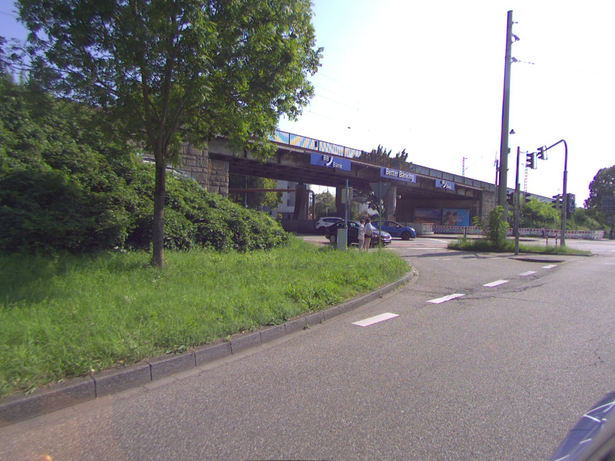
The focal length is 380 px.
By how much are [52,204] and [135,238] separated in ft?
6.96

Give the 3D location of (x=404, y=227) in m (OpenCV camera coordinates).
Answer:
(7.59, -0.22, 30.31)

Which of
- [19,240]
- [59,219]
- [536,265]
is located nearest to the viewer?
[19,240]

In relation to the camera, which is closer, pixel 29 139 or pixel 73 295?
pixel 73 295

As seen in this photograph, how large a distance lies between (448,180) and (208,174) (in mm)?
32375

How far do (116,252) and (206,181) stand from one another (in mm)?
14742

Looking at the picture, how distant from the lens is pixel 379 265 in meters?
10.3

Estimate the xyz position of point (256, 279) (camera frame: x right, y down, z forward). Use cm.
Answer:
(-107, 97, 792)

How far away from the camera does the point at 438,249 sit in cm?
2133

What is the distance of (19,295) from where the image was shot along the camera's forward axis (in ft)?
17.3

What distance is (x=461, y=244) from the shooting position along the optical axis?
22.1 metres

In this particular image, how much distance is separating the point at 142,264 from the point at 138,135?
297cm

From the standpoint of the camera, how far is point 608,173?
224 ft

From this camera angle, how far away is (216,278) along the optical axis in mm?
7980

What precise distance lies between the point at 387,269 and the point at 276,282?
3440 millimetres

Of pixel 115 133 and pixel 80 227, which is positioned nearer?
pixel 80 227

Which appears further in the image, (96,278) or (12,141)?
(12,141)

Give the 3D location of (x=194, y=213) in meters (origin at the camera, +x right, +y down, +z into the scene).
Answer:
(-3.64, -0.52, 12.13)

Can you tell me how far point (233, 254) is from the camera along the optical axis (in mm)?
10562

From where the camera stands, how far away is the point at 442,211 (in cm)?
5506

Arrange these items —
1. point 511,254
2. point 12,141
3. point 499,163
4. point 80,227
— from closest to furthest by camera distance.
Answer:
point 80,227, point 12,141, point 511,254, point 499,163

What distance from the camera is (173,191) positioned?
13.7 meters

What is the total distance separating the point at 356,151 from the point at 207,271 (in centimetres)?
2726
